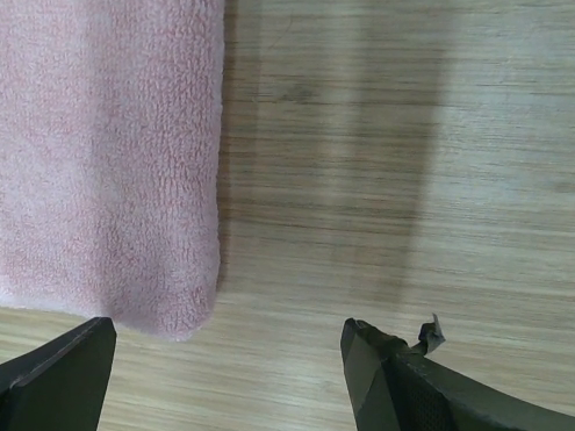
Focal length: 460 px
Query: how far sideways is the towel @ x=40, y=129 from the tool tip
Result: Something like 2.3 in to the left.
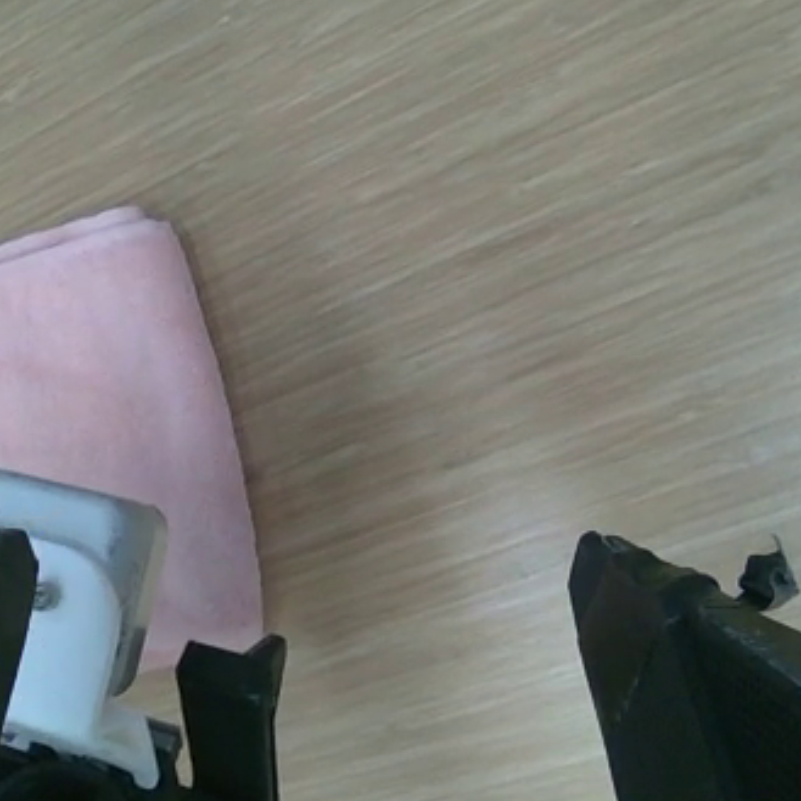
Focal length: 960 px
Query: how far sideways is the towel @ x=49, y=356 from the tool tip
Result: Something like 4.3 in to the left.
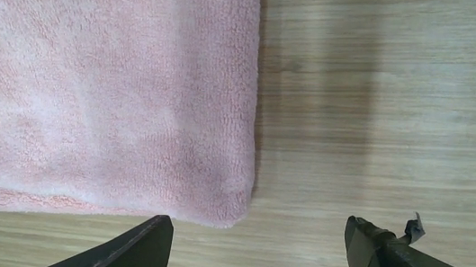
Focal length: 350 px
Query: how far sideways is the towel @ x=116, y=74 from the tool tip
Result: Something like 2.8 in to the left.
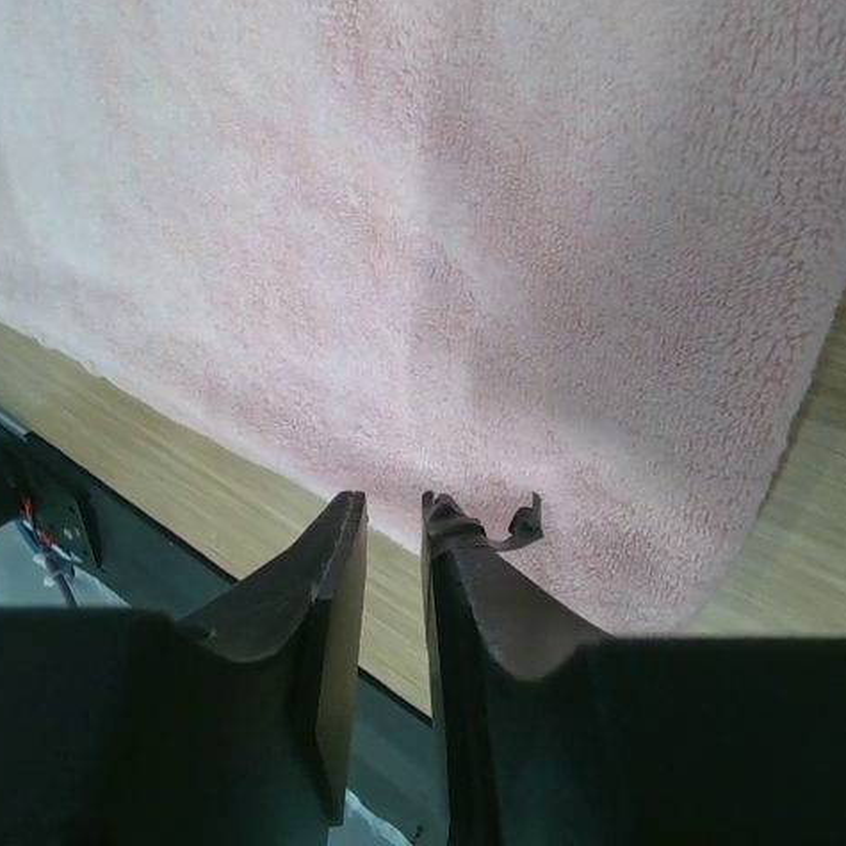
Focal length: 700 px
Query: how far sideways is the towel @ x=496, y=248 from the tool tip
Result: Something like 0.9 in to the right.
